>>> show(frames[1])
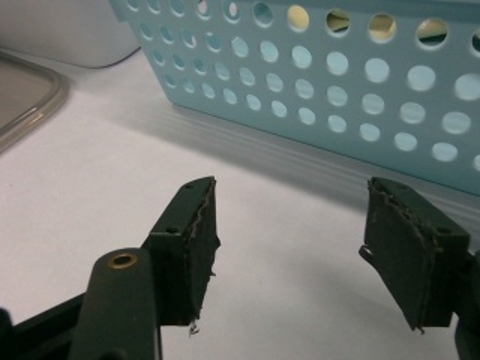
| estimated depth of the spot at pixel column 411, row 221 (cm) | 7.3 |
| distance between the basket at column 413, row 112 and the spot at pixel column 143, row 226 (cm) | 12.7 |
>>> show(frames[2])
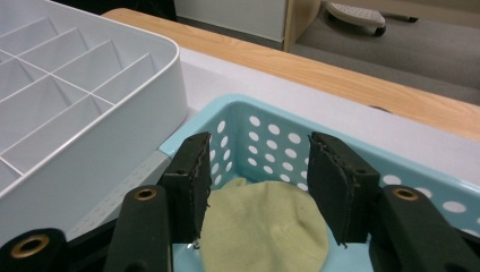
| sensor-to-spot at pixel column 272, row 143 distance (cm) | 17.6 |
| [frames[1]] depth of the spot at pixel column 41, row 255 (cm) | 16.0 |
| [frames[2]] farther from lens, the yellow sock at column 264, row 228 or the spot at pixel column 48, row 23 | spot at pixel column 48, row 23 |
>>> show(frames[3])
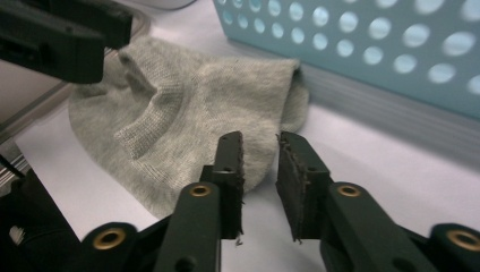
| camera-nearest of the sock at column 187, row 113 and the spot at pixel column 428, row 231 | spot at pixel column 428, row 231 |
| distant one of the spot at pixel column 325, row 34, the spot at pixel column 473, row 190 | spot at pixel column 325, row 34 |
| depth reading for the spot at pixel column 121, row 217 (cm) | 13.0 |
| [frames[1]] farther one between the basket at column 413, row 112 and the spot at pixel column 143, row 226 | spot at pixel column 143, row 226 |
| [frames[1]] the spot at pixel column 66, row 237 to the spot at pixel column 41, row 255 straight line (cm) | 1.3 |
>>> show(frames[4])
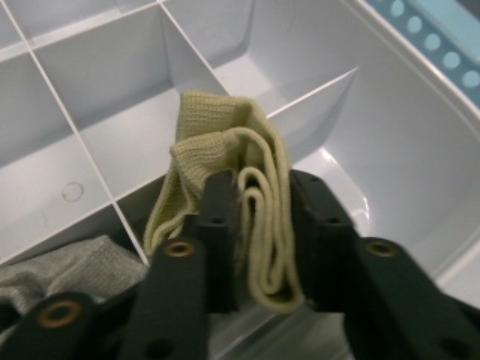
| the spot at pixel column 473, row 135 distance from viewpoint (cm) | 11.9 |
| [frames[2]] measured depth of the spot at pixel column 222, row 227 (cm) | 16.1 |
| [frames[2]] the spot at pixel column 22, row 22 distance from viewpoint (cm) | 33.8 |
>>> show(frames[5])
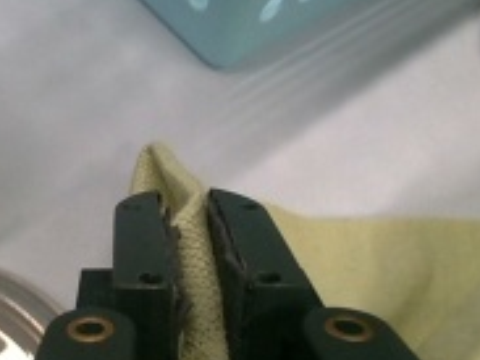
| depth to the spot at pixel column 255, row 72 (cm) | 17.4 |
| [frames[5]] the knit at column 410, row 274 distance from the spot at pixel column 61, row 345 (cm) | 8.9 |
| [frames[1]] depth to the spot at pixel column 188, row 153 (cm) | 18.5 |
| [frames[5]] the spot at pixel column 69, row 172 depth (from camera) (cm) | 14.1 |
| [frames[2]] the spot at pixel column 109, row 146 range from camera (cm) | 18.1 |
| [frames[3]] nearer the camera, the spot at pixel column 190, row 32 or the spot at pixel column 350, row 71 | spot at pixel column 350, row 71 |
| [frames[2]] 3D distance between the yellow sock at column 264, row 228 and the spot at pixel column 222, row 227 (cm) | 3.0 |
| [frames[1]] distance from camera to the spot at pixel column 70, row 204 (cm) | 17.8 |
